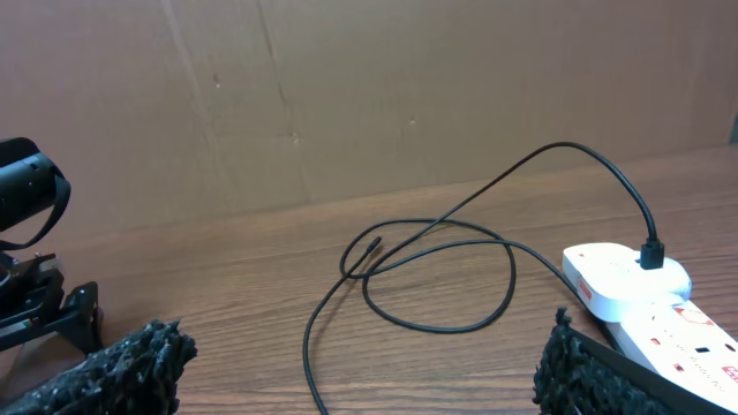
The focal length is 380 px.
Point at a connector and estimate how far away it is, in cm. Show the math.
Location: (652, 248)
Endpoints: (652, 240), (652, 269)
Apparent size = 269 - 240 = 29 px
Actual size: about 2.3 cm
Distance from the camera = focal length * actual size / apparent size = 380 * 2.3 / 29 = 30.1 cm
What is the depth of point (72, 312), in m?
0.340
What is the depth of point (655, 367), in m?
0.243
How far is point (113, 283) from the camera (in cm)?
53.6
